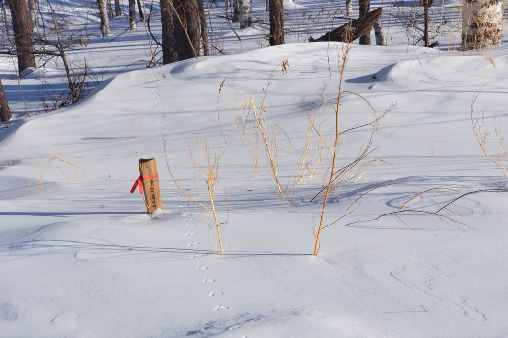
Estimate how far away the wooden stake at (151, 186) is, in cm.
254.7
